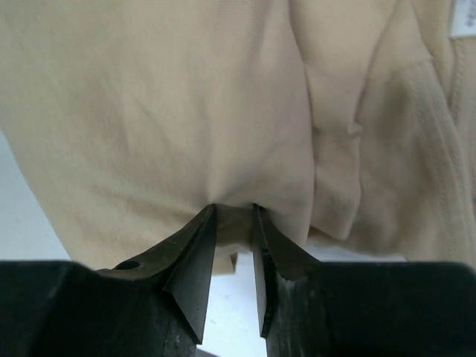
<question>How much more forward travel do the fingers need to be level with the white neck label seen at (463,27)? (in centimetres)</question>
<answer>It's 3.3 centimetres.</answer>
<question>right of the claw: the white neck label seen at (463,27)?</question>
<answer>yep</answer>
